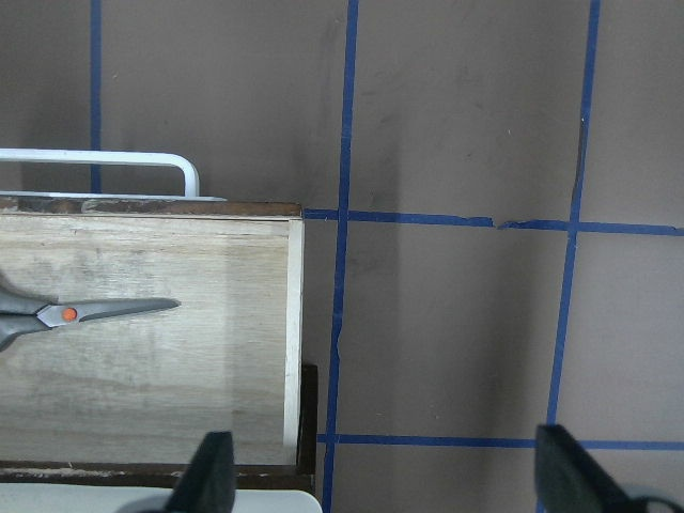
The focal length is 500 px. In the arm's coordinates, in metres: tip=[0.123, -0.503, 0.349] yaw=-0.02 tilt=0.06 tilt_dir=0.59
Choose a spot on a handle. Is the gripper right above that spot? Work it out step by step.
Handle: pixel (8, 154)
Where the gripper would land: (343, 290)
Gap right in the image ~ -0.234 m
Gap up in the image ~ 0.121 m
Image right, in the arm's axes = (cos(yaw), sin(yaw)) = (cos(-0.02), sin(-0.02)) = (1.000, -0.020)
Image up, in the arm's axes = (-sin(yaw), cos(yaw)) = (0.020, 1.000)
Move = gap right * image right + gap up * image up = -0.234 * (1.000, -0.020) + 0.121 * (0.020, 1.000) = (-0.232, 0.126) m
Goal = tip + move = (0.123, -0.503) + (-0.232, 0.126) = (-0.109, -0.377) m
Distance to move = sqrt((-0.232)**2 + 0.126**2) = 0.264 m
Lined up (within 0.02 m)? 0.264 >= 0.02, so no
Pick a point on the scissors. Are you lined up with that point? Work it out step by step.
Scissors: pixel (25, 314)
Where the gripper would land: (343, 290)
Gap right in the image ~ -0.247 m
Gap up in the image ~ 0.004 m
Image right, in the arm's axes = (cos(yaw), sin(yaw)) = (cos(-0.02), sin(-0.02)) = (1.000, -0.020)
Image up, in the arm's axes = (-sin(yaw), cos(yaw)) = (0.020, 1.000)
Move = gap right * image right + gap up * image up = -0.247 * (1.000, -0.020) + 0.004 * (0.020, 1.000) = (-0.247, 0.009) m
Goal = tip + move = (0.123, -0.503) + (-0.247, 0.009) = (-0.124, -0.494) m
Distance to move = sqrt((-0.247)**2 + 0.009**2) = 0.247 m
Lined up (within 0.02 m)? 0.247 >= 0.02, so no
